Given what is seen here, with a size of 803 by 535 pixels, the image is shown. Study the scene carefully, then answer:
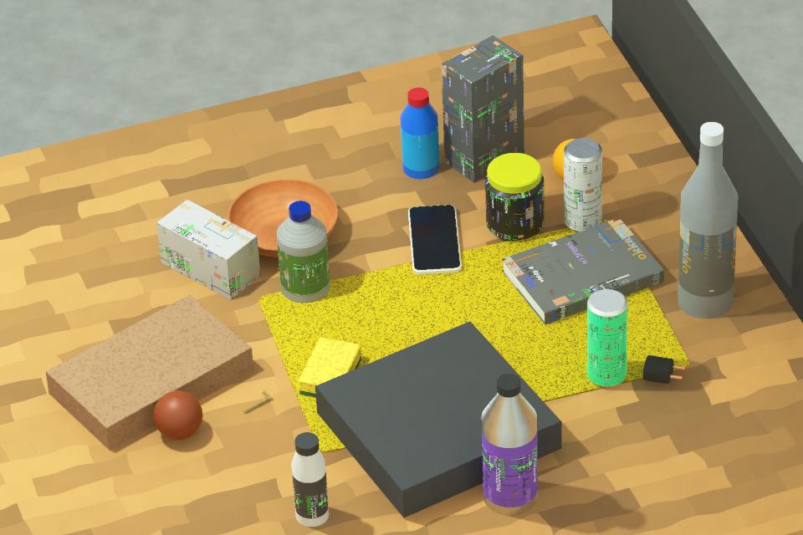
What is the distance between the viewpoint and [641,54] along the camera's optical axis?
4748 millimetres

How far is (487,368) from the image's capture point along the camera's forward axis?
13.591ft

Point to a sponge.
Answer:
(328,364)

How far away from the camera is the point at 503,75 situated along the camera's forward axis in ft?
14.546

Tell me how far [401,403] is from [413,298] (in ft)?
0.872

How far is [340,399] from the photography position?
410.7 cm

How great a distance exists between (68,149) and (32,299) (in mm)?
331

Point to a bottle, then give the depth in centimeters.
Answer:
[708, 232], 417.7 centimeters

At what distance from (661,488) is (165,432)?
2.133 ft

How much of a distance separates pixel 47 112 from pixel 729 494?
2.415 metres

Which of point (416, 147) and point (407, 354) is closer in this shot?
point (407, 354)

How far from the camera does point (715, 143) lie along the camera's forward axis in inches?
161.65

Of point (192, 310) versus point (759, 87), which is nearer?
point (192, 310)

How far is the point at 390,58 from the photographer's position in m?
6.181

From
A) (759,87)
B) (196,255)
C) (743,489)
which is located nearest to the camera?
(743,489)

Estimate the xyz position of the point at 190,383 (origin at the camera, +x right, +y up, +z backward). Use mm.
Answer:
(-280, -153, -4161)

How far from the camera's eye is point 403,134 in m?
4.486

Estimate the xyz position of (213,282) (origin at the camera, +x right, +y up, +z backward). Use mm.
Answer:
(-260, -20, -4344)

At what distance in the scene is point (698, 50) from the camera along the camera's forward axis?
4495 millimetres
